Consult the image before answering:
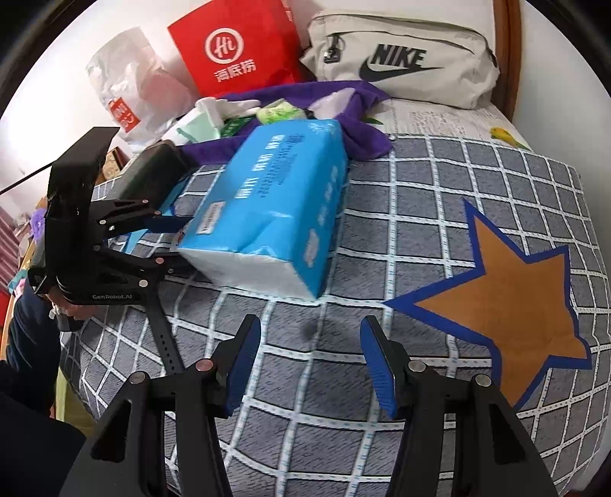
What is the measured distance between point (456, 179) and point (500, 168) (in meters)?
0.066

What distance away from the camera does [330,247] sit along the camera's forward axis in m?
0.173

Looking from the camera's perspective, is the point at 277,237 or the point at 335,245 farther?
the point at 335,245

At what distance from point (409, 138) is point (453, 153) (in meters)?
0.053

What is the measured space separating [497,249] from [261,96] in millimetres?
460

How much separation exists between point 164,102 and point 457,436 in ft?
2.111

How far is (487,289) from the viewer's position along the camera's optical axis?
0.132m

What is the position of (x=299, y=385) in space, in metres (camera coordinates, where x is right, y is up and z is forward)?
(-0.006, -0.073, 0.123)

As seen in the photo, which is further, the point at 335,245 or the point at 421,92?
the point at 421,92

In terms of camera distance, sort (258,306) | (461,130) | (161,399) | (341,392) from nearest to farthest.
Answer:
(161,399) < (341,392) < (258,306) < (461,130)

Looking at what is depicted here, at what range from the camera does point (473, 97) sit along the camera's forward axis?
0.844 ft

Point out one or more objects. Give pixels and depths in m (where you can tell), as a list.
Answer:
- bare quilt [420, 214]: 0.179 m
- white plastic bag [126, 99]

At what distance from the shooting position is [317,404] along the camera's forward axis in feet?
0.368

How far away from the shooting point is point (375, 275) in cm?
15.9

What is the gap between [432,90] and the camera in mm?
274

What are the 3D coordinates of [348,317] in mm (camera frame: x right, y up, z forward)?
(24, -36, 144)

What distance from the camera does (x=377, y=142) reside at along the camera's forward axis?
0.225 m

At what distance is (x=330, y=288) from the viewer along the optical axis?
0.157 meters
